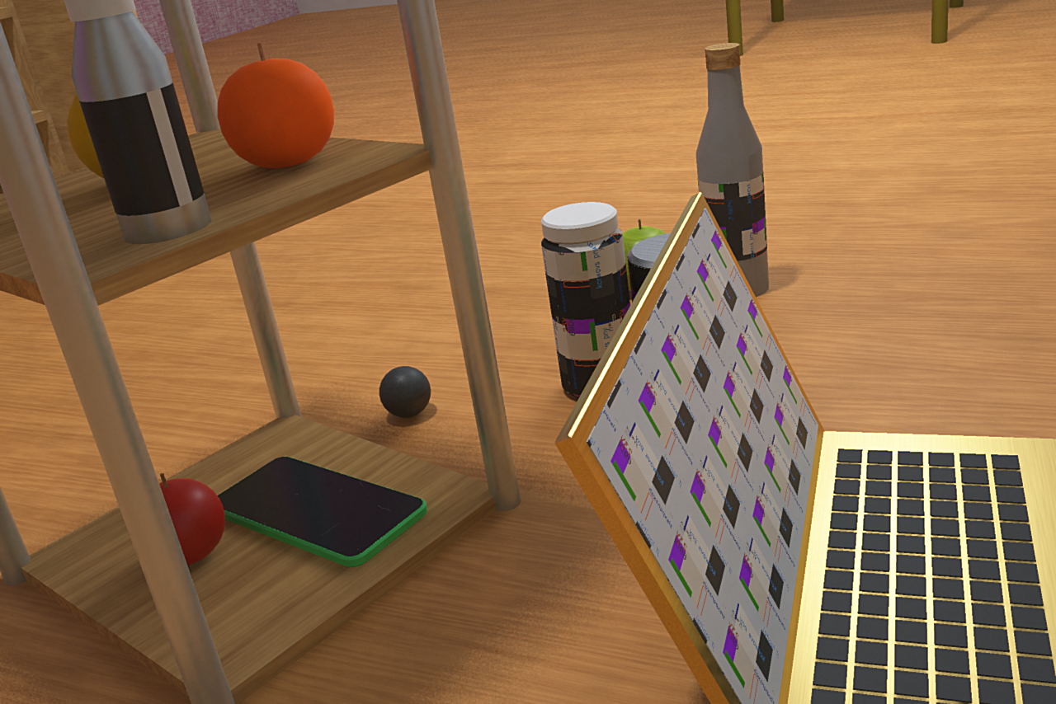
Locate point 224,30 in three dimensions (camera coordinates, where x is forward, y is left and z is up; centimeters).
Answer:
(382.2, 111.3, 117.9)

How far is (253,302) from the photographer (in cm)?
83.0

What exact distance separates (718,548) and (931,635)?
0.131 m

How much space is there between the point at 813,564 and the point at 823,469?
0.102 metres

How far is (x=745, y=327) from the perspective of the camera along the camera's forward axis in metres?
0.659

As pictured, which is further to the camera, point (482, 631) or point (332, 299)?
point (332, 299)

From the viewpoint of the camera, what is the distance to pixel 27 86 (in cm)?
159.1

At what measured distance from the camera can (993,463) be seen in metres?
0.664

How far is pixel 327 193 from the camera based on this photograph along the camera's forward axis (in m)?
0.565

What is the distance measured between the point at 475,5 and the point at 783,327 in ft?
9.590

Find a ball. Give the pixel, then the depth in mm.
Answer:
(404, 391), 841 mm

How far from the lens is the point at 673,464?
0.492 m

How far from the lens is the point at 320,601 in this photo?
63.8 centimetres

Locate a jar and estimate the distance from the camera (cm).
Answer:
(584, 286), 79.7 cm

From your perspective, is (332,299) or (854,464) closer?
(854,464)

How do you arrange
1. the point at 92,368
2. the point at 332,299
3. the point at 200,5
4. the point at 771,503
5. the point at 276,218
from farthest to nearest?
the point at 200,5 > the point at 332,299 > the point at 771,503 > the point at 276,218 > the point at 92,368

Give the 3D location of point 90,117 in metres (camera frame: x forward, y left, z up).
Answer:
(0.498, 0.209, 0.112)

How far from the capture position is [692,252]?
2.045 ft

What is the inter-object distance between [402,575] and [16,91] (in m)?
0.367
